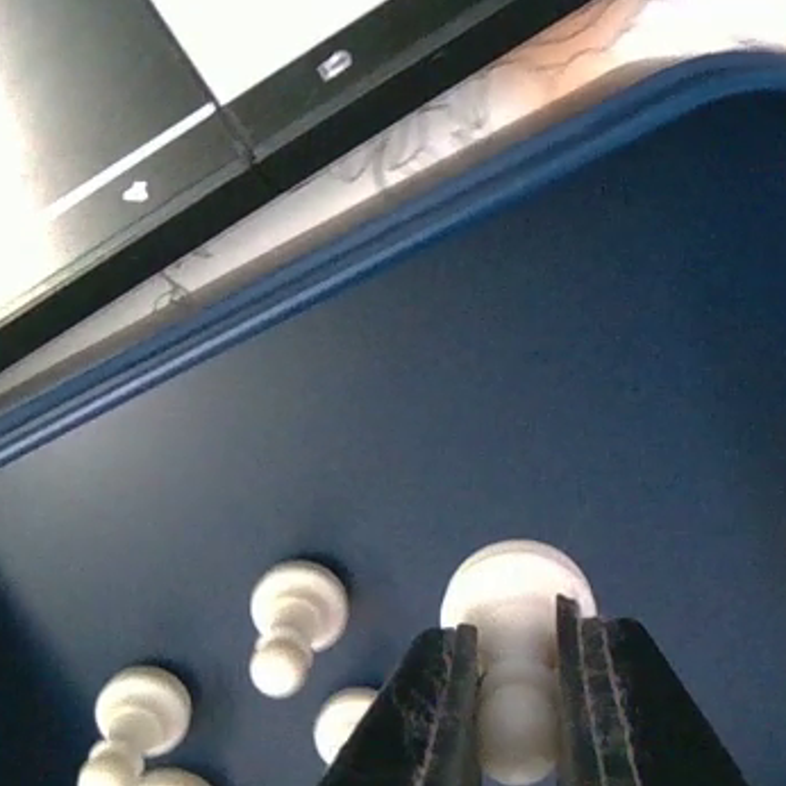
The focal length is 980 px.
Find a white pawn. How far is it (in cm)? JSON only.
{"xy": [300, 600], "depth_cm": 16.1}
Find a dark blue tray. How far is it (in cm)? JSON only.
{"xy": [641, 357], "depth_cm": 15.8}
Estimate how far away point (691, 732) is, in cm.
6.9
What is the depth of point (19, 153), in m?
0.13
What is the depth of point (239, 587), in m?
0.17
